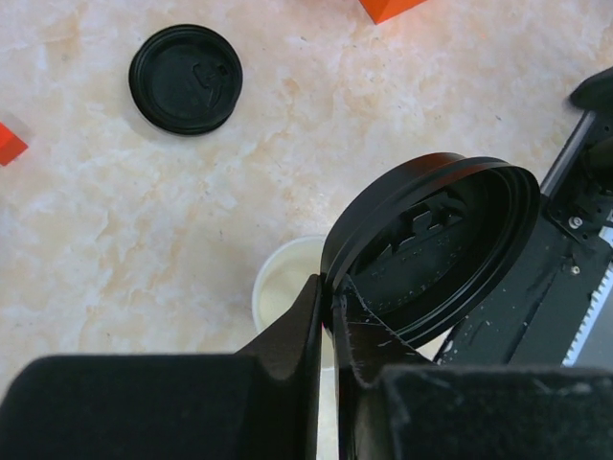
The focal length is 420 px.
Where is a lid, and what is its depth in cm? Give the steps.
Location: (185, 66)
Edges: (129, 80), (241, 80)
Size in pixels = 241 - 129 = 112 px
True size ≈ 9.4 cm
Depth = focal length * true size / size in pixels = 420 * 9.4 / 112 = 35.2 cm
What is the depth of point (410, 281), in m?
0.174
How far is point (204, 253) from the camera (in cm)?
36.5
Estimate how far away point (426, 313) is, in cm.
18.2
